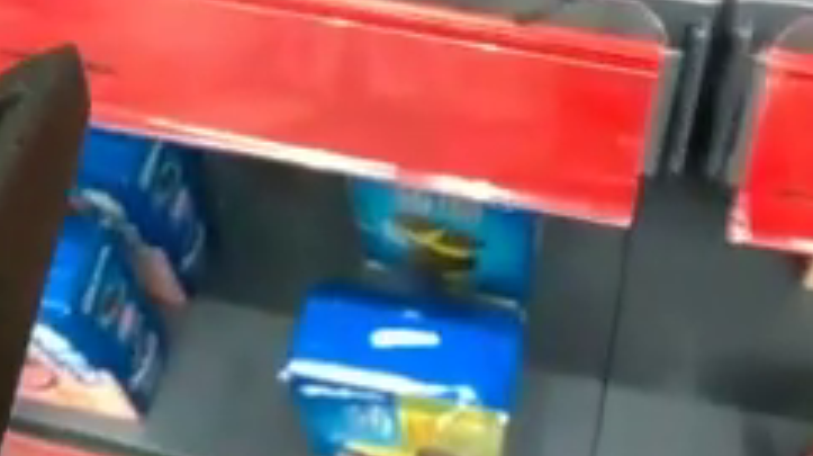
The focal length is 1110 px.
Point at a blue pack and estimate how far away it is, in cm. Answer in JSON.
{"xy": [399, 363], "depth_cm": 48.0}
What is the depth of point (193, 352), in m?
0.594
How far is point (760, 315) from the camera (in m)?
0.598
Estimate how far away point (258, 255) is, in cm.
62.4
